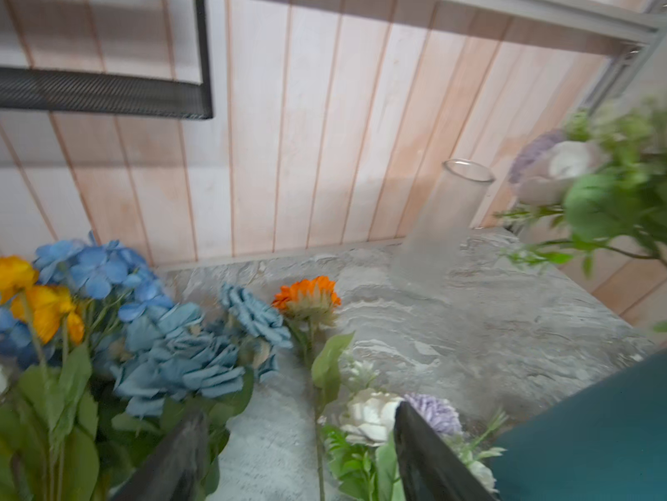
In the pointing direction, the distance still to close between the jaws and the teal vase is 5.9 cm.
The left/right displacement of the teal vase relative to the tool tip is 22.9 cm right.
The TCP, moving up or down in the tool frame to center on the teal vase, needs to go 11.2 cm down.
